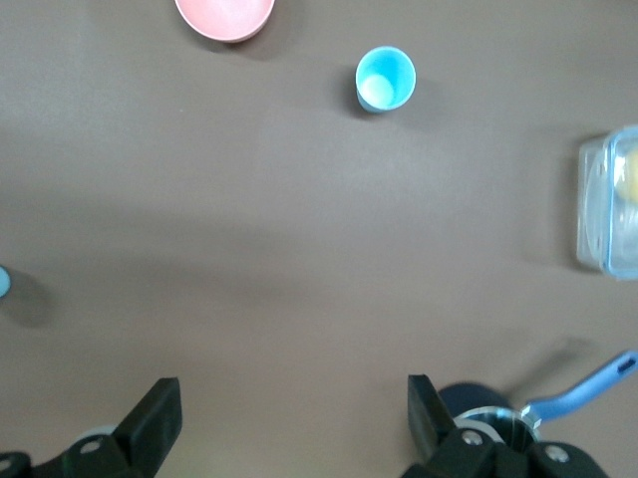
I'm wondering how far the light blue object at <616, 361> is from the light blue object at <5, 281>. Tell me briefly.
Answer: approx 90.8 centimeters
